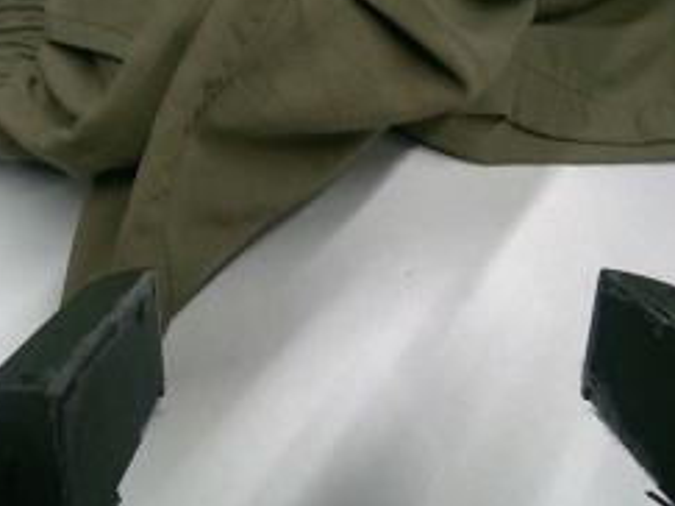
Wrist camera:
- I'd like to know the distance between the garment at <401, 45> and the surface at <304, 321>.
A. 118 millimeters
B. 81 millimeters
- B. 81 millimeters
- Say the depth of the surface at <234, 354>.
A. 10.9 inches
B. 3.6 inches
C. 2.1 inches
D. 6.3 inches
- D. 6.3 inches
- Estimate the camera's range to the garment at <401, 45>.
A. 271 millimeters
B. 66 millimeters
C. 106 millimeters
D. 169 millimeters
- D. 169 millimeters
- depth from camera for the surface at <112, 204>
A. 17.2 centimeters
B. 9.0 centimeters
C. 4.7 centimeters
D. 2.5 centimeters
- A. 17.2 centimeters
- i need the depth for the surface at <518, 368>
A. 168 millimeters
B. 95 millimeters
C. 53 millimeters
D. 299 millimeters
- A. 168 millimeters
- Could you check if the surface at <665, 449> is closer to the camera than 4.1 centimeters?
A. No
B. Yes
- A. No
